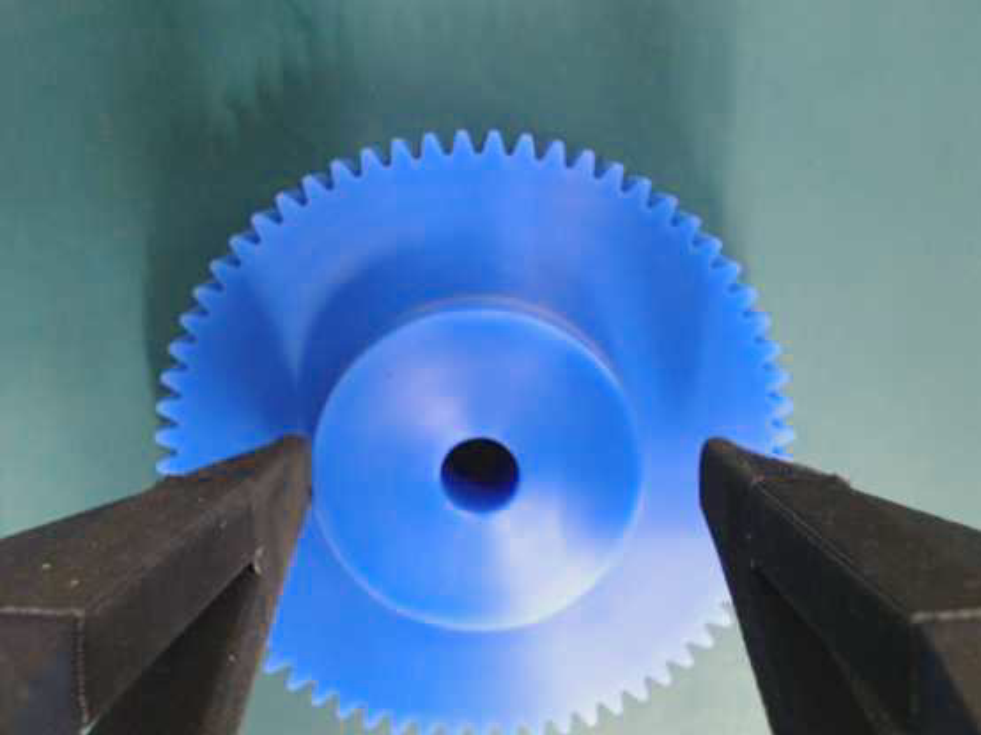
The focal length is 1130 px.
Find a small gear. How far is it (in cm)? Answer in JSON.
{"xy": [480, 468], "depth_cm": 18.2}
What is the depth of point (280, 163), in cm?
18.4
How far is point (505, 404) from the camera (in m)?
0.172
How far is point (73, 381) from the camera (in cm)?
18.6
